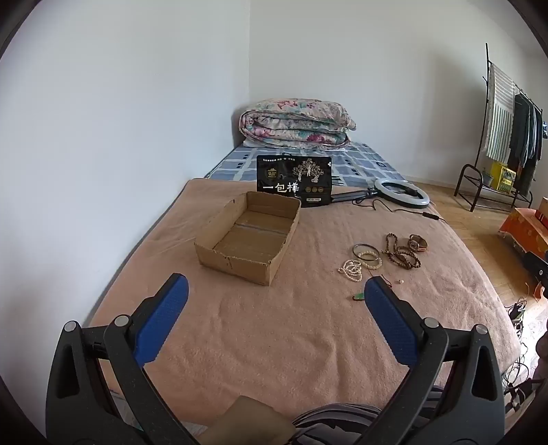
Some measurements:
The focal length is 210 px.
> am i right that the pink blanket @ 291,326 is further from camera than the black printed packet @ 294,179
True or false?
False
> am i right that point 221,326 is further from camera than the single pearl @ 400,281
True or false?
False
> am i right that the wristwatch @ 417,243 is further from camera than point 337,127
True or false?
False
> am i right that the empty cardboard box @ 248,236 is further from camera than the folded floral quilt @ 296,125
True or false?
False
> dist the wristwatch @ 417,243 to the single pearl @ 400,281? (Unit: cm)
I get 15.0 cm.
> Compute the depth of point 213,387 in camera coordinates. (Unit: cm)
The depth is 22.3 cm.
